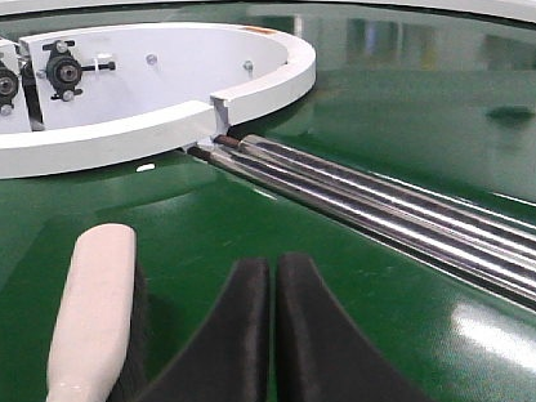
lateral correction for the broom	left
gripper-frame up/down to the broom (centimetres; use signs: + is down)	12
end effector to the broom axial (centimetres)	16
